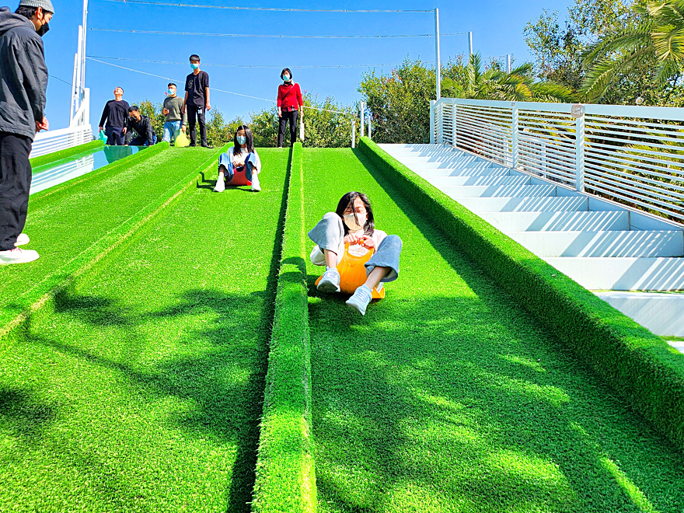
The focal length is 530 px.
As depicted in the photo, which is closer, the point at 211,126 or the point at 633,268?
the point at 633,268

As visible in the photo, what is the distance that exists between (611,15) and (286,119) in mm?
20040

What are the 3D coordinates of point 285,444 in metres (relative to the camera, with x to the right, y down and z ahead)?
(-0.23, 0.75, 2.11)

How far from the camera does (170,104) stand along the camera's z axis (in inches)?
533

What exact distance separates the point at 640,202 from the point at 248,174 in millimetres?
5496

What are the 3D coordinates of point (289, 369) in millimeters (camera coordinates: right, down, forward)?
(-274, 582, 2723)

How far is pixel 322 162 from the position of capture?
456 inches

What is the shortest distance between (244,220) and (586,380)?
4.56 meters

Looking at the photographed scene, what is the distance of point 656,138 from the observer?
6.81 meters

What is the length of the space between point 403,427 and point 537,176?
8.37 meters

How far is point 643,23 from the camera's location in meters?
12.5

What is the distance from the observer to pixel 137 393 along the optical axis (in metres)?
2.66

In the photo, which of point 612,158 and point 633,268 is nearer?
point 633,268

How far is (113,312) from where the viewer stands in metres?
3.71

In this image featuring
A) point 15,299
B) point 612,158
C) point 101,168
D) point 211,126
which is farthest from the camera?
point 211,126

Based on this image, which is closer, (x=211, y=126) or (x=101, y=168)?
(x=101, y=168)

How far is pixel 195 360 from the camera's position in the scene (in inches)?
120

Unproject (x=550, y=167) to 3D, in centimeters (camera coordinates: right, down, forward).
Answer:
(354, -153, 933)

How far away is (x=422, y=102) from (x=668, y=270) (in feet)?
107

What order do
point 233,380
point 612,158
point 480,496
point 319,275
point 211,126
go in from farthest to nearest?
point 211,126, point 612,158, point 319,275, point 233,380, point 480,496

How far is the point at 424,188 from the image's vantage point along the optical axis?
25.3ft

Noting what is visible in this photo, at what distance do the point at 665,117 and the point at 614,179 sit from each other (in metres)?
1.56

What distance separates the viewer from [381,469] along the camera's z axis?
7.58 feet
